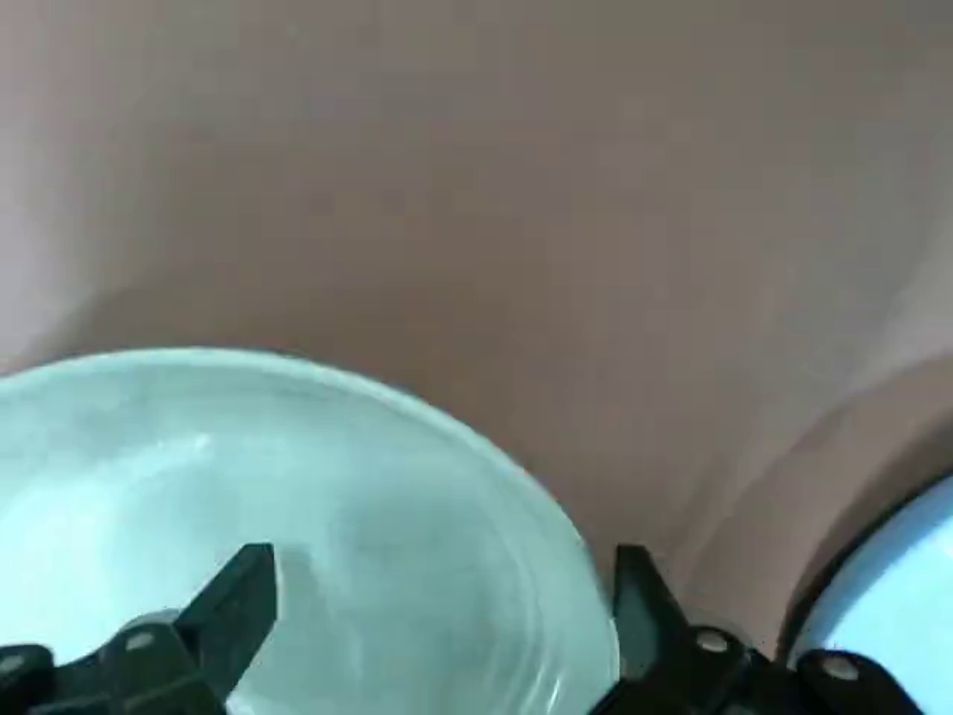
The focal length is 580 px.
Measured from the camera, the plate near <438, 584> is 16.0 centimetres away.
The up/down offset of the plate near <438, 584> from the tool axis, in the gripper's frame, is 1.0 centimetres down.
